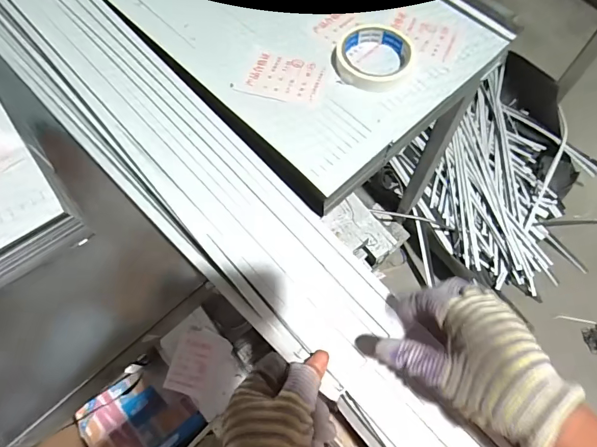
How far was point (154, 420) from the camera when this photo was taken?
2.772 ft

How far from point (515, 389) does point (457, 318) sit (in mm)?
56

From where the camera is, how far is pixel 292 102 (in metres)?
0.441

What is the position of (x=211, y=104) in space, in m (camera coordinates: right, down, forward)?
(-0.098, -0.136, 0.449)

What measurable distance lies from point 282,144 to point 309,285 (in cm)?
15.8

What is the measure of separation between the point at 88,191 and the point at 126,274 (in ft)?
0.387

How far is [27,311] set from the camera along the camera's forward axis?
41.4 centimetres

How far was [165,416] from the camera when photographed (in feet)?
2.805

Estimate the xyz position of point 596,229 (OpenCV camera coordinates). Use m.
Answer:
(1.093, 0.021, 1.312)

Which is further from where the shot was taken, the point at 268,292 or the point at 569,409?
the point at 268,292

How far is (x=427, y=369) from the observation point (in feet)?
0.876

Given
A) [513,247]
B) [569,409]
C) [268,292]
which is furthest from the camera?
[513,247]

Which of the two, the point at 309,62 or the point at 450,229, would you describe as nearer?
the point at 309,62

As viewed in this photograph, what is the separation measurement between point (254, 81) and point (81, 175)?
0.239 m

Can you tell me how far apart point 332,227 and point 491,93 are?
104.7 cm

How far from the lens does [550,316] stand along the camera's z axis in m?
1.225

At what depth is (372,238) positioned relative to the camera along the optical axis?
39.05 inches

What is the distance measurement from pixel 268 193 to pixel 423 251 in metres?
0.906

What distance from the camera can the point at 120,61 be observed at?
1.580ft

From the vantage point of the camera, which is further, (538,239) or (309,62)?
(538,239)

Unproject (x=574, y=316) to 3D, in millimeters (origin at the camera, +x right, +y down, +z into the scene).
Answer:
(934, 314, 1217)

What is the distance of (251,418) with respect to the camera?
27.2 centimetres

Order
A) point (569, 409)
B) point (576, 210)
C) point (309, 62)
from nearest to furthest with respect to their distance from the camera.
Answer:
point (569, 409) < point (309, 62) < point (576, 210)
